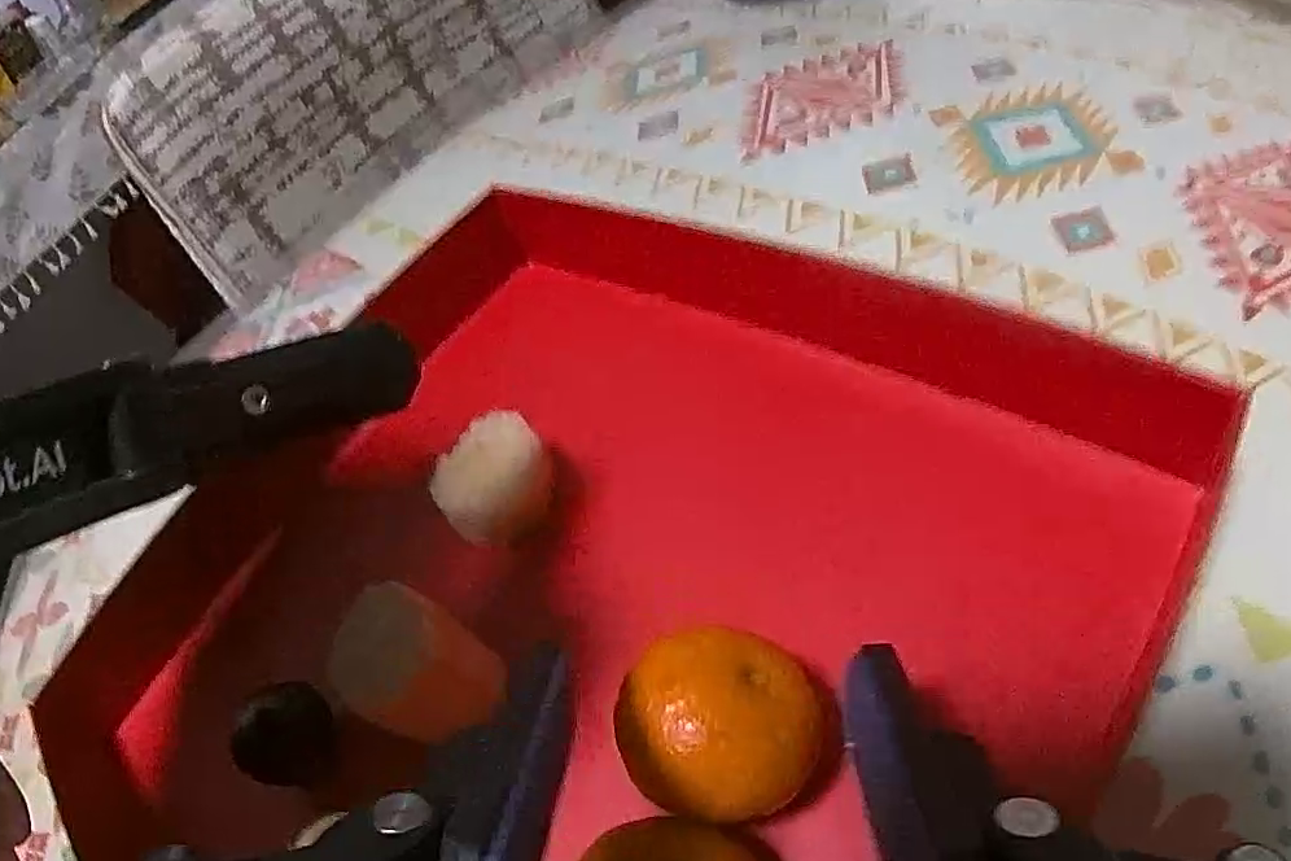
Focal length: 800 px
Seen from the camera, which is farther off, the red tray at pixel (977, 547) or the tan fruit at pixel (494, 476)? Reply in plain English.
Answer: Probably the tan fruit.
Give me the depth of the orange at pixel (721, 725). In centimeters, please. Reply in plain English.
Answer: Close to 12.1 centimetres.
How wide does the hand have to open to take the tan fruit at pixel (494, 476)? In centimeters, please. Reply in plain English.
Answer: roughly 3.1 centimetres
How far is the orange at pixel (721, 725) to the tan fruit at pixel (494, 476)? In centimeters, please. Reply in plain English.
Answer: It's about 9.2 centimetres.
